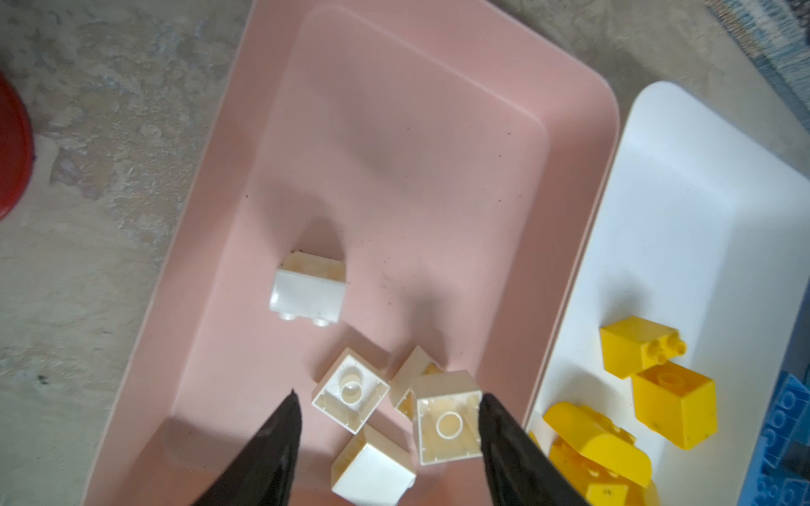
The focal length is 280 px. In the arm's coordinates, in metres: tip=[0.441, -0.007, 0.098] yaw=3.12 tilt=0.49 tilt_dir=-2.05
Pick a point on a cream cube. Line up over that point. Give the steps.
Cream cube: pixel (308, 294)
Where the gripper would land: (356, 331)
Gap right in the picture ≈ -0.027 m
Gap up in the picture ≈ 0.028 m
Picture right, in the arm's axes = (cos(yaw), sin(yaw)) = (cos(3.12), sin(3.12)) = (-1.000, 0.022)
Picture up, in the arm's axes = (-sin(yaw), cos(yaw)) = (-0.022, -1.000)
Move = gap right × picture right + gap up × picture up = -0.027 × (-1.000, 0.022) + 0.028 × (-0.022, -1.000) = (0.026, -0.029) m
Target = tip + move = (0.441, -0.007) + (0.026, -0.029) = (0.467, -0.036) m
Distance to move = √(0.026² + (-0.029)²) = 0.039 m
Lined up before the move (within 0.02 m)? 0.039 ≥ 0.02, so no
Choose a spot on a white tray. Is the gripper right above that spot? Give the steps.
White tray: pixel (696, 259)
Where the gripper would land: (356, 331)
Gap right in the picture ≈ 0.271 m
Gap up in the picture ≈ 0.037 m
Picture right, in the arm's axes = (cos(yaw), sin(yaw)) = (cos(3.12), sin(3.12)) = (-1.000, 0.022)
Picture up, in the arm's axes = (-sin(yaw), cos(yaw)) = (-0.022, -1.000)
Move = gap right × picture right + gap up × picture up = 0.271 × (-1.000, 0.022) + 0.037 × (-0.022, -1.000) = (-0.272, -0.031) m
Target = tip + move = (0.441, -0.007) + (-0.272, -0.031) = (0.169, -0.038) m
Distance to move = √((-0.272)² + (-0.031)²) = 0.274 m
Lined up (within 0.02 m)? 0.274 ≥ 0.02, so no
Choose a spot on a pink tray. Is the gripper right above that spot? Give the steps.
Pink tray: pixel (411, 143)
Where the gripper would land: (356, 331)
Gap right in the picture ≈ 0.034 m
Gap up in the picture ≈ 0.106 m
Picture right, in the arm's axes = (cos(yaw), sin(yaw)) = (cos(3.12), sin(3.12)) = (-1.000, 0.022)
Picture up, in the arm's axes = (-sin(yaw), cos(yaw)) = (-0.022, -1.000)
Move = gap right × picture right + gap up × picture up = 0.034 × (-1.000, 0.022) + 0.106 × (-0.022, -1.000) = (-0.036, -0.105) m
Target = tip + move = (0.441, -0.007) + (-0.036, -0.105) = (0.405, -0.112) m
Distance to move = √((-0.036)² + (-0.105)²) = 0.111 m
Lined up (within 0.02 m)? 0.111 ≥ 0.02, so no
